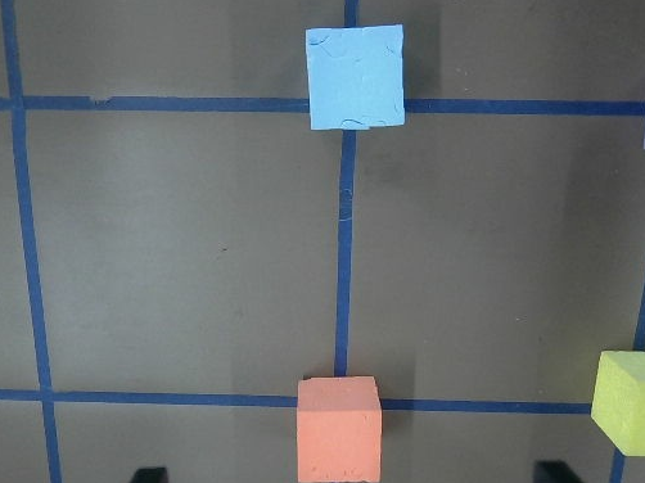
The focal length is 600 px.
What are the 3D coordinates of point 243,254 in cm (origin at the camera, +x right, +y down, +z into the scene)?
(-6.1, 1.1, 46.3)

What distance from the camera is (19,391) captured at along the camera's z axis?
1.610 feet

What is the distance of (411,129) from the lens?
0.441 m

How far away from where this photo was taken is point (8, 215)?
17.97 inches

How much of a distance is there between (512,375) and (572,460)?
97mm

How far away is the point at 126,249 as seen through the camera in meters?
0.462

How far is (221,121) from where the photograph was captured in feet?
1.443

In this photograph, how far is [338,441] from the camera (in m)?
0.430

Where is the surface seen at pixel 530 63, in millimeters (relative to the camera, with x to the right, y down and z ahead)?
(146, -125, 430)

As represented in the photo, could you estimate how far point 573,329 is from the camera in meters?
0.476

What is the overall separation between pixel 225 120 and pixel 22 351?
255 mm

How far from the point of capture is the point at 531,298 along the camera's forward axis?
1.543ft

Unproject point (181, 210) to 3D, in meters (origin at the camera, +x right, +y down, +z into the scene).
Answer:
(-0.108, -0.024, 0.455)

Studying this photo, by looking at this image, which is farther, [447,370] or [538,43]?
[447,370]

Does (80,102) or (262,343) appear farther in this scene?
(262,343)

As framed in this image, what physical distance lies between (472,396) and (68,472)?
1.156ft

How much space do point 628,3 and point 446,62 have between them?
0.128 m

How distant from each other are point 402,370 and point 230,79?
0.263 meters

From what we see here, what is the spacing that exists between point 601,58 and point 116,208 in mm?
369

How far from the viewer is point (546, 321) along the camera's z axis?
18.69 inches
